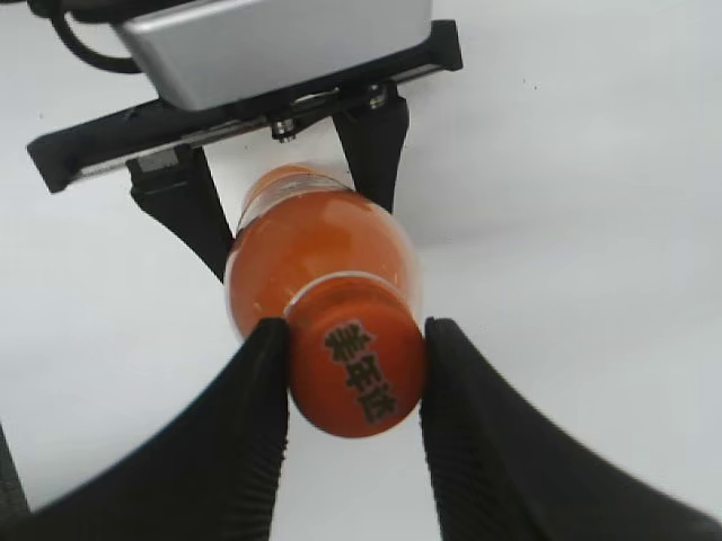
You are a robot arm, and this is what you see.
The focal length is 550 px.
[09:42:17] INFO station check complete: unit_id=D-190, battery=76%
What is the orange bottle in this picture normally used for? It is normally used for holding a drink.
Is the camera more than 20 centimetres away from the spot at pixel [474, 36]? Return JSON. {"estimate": true}
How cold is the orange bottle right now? I can't tell how cold the bottle is from a photo.
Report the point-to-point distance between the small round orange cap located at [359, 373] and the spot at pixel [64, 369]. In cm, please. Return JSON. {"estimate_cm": 29.3}
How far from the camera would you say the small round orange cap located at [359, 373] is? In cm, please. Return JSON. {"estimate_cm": 10.8}
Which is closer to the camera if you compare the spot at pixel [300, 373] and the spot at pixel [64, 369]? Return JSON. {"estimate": "spot at pixel [300, 373]"}
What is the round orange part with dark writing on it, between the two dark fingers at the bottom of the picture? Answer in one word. Cap
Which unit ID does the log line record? The log line records the unit ID D-190.
